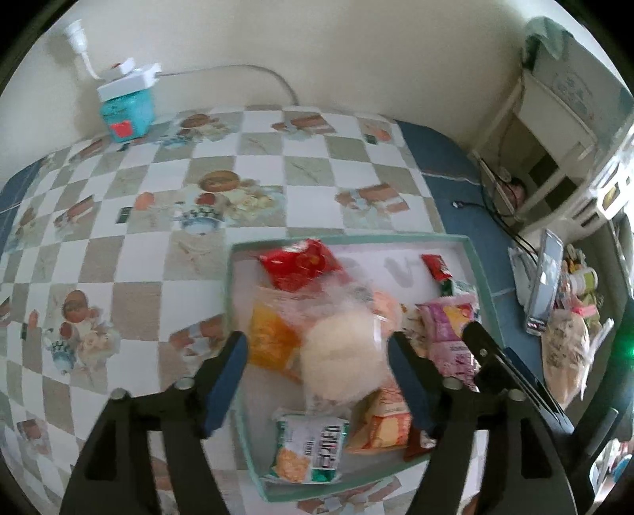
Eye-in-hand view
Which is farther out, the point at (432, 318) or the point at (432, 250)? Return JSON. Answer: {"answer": "point at (432, 250)"}
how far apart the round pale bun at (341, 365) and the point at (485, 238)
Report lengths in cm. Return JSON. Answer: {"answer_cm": 35}
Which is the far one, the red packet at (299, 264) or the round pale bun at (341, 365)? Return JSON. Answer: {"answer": "red packet"}
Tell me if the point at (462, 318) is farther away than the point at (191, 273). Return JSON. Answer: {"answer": false}
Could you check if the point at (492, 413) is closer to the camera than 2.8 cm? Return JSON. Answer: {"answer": false}
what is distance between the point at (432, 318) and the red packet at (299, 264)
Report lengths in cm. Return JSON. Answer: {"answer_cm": 13}
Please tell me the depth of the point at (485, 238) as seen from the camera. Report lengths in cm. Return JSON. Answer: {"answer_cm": 33}
